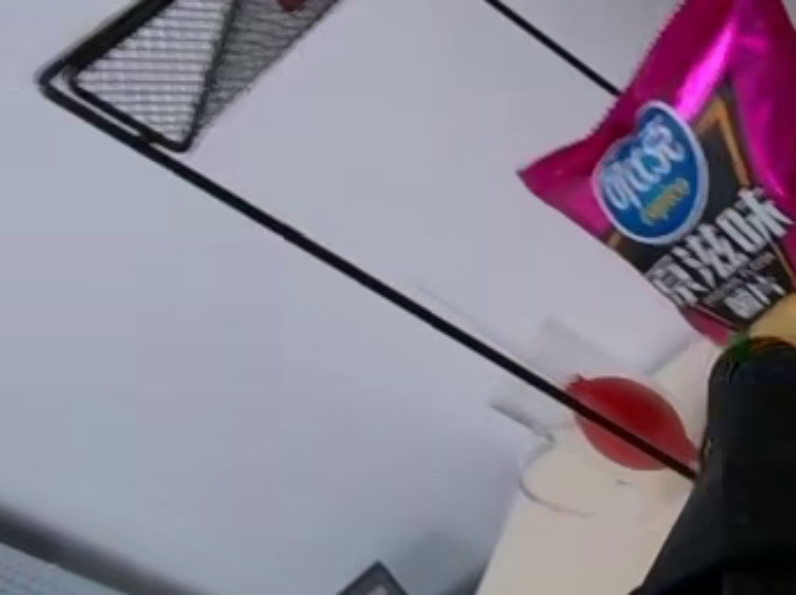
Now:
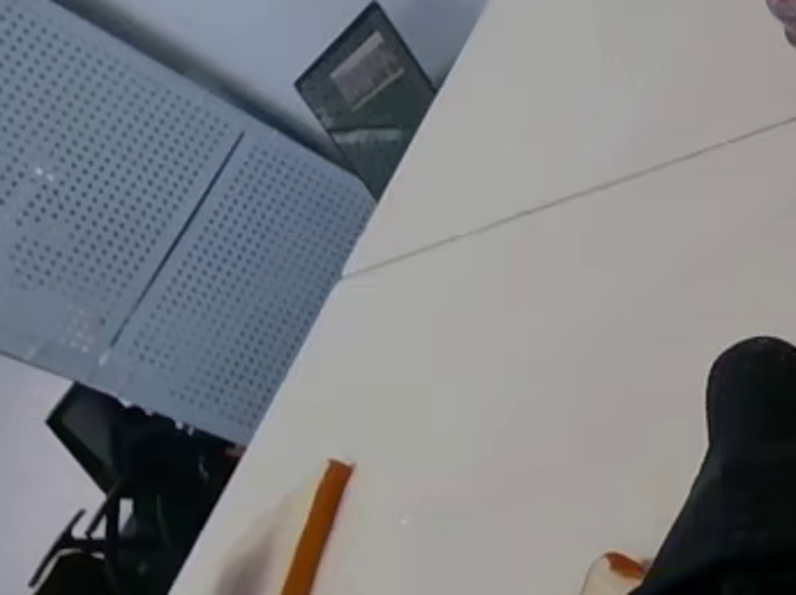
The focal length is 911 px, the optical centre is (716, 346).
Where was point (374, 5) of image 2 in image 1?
[378, 565]
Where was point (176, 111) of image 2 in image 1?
out of view
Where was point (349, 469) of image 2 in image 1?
out of view
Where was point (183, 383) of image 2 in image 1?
out of view
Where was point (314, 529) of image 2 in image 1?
out of view
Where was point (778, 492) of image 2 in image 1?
on the gripper
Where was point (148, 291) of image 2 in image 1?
out of view
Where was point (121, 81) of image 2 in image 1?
out of view
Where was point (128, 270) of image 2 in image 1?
out of view
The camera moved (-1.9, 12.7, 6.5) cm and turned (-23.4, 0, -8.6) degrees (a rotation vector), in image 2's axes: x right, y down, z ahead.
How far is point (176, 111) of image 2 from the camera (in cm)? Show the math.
Match in image 1: out of view, so can't triangulate
Depth by eye ≈ 136.9 cm
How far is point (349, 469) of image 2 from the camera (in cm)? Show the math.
Match in image 1: out of view, so can't triangulate
Depth by eye ≈ 44.9 cm
